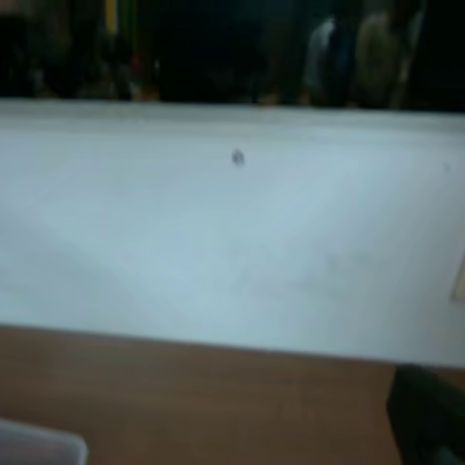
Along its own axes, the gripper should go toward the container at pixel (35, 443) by 16 centimeters to the left and 32 centimeters down.
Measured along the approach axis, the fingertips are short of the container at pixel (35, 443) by 24 centimeters.
